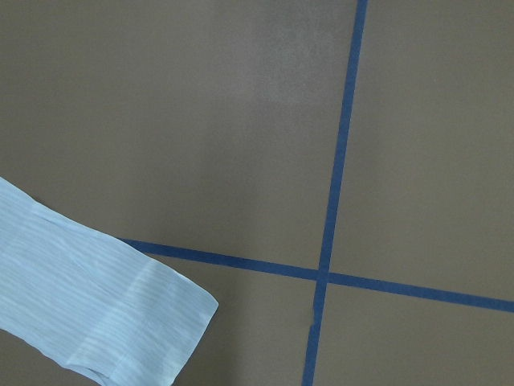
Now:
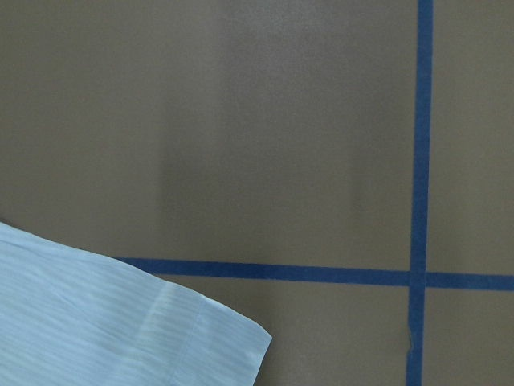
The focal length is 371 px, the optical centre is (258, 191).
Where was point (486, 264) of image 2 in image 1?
[369, 271]
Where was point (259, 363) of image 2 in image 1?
[208, 322]
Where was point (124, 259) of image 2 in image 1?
[124, 240]
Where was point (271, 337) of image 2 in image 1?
[217, 304]
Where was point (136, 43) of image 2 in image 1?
[154, 95]
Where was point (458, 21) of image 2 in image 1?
[367, 109]
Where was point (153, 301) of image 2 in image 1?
[140, 271]
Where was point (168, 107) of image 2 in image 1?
[169, 140]
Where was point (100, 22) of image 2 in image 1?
[132, 78]
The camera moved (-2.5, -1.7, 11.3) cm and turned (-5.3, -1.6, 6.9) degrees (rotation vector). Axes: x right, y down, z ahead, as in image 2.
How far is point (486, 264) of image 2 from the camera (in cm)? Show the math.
In image 1: (369, 271)
Lens distortion: small
With the camera's turn undone = (369, 271) rotated by (5.3, 1.6, -6.9) degrees = (385, 222)
Shift in x = 385 - 486 = -101 px
Pixels from centre = 385 - 258 = 127 px
Depth = (focal length · move right - pixels from centre · move ahead) / shift = (371 · (-2.5) - 127 · 11.3) / (-101) = (-927.5 - 1435.1) / (-101) = -2362.6 / (-101) = 23.4 cm
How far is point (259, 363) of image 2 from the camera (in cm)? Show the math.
In image 1: (208, 322)
Lens distortion: small
With the camera's turn undone = (208, 322) rotated by (5.3, 1.6, -6.9) degrees = (233, 289)
Shift in y = 289 - 363 = -74 px
Pixels from centre = 289 - 191 = 98 px
Depth = (focal length · move down - pixels from centre · move ahead) / shift = (371 · (-1.7) - 98 · 11.3) / (-74) = (-630.7 - 1107.4) / (-74) = -1738.1 / (-74) = 23.5 cm
